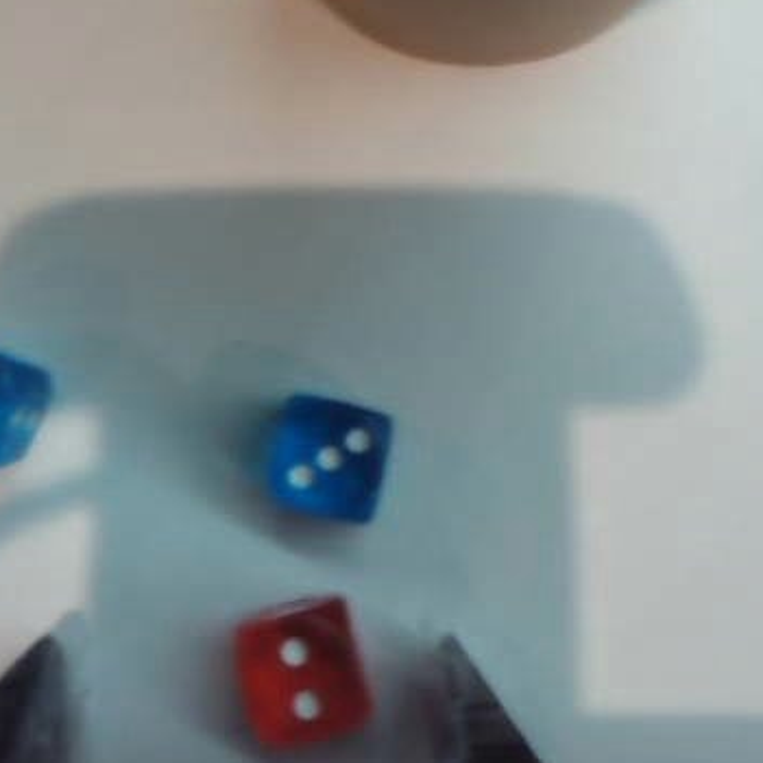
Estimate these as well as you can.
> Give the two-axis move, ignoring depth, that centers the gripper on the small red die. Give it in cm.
0 centimeters right, 1 centimeter down
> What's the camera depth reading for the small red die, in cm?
10 centimeters
